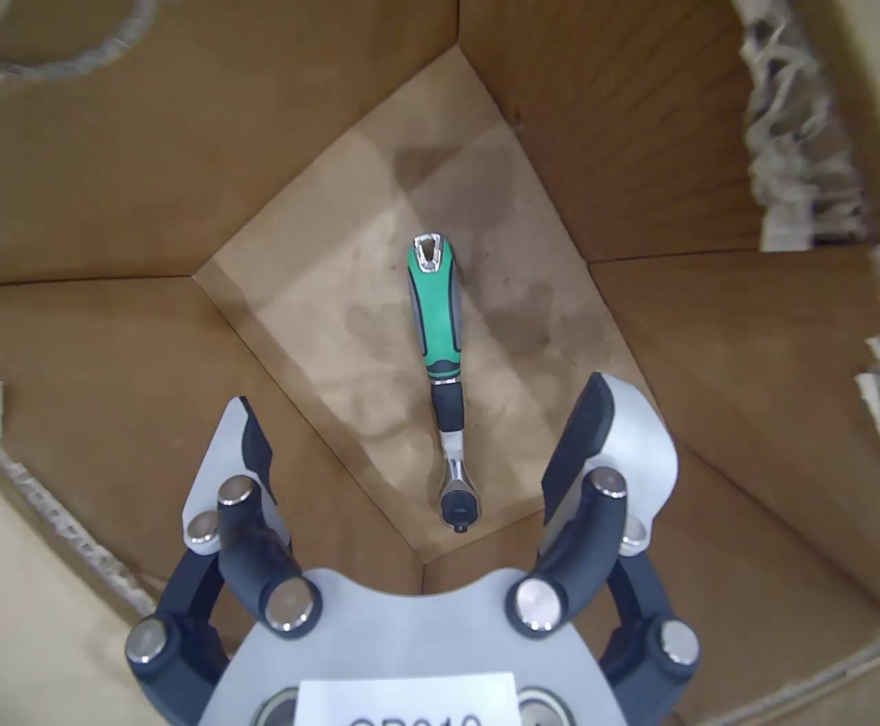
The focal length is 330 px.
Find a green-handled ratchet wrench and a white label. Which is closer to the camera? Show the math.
Green-handled ratchet wrench: at (435, 295), depth ≈ 19.5 cm
White label: at (484, 699), depth ≈ 4.6 cm
Comparison: 4.6 < 19.5
Closer: white label
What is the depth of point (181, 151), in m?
0.127
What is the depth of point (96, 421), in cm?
13.3
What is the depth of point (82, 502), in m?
0.115
